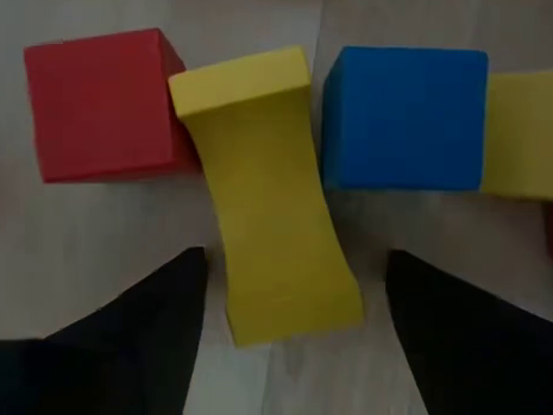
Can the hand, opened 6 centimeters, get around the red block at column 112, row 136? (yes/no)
yes
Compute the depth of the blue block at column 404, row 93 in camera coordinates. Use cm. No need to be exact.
8
